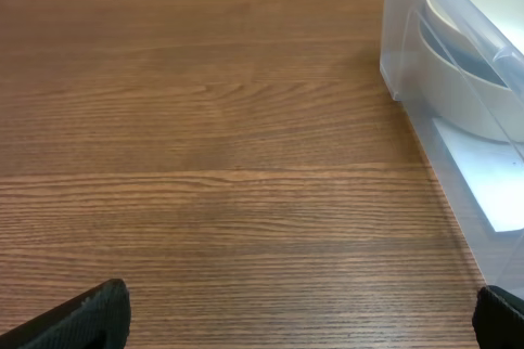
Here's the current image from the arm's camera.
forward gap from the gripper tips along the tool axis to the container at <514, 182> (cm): 17.4
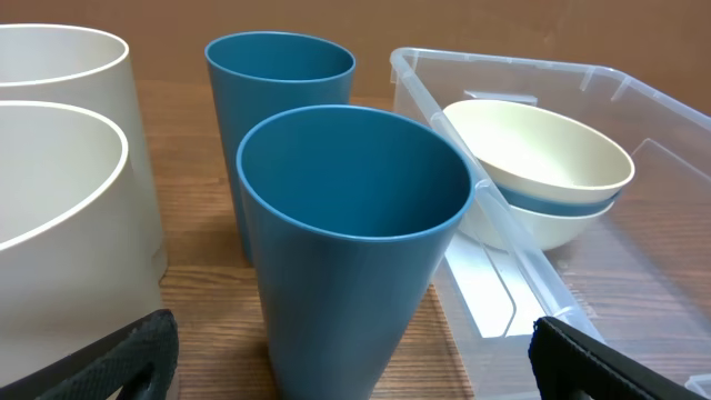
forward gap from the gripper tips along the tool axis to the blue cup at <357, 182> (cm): 11.2
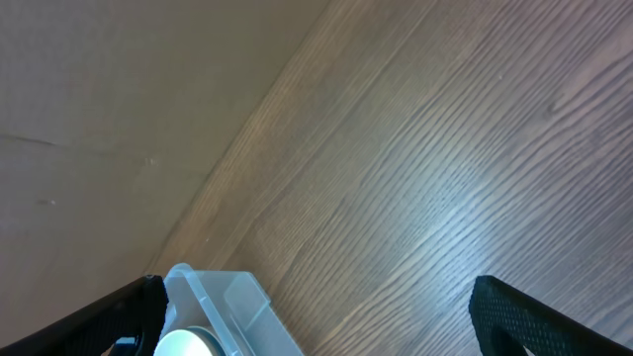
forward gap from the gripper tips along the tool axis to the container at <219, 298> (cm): 25.6
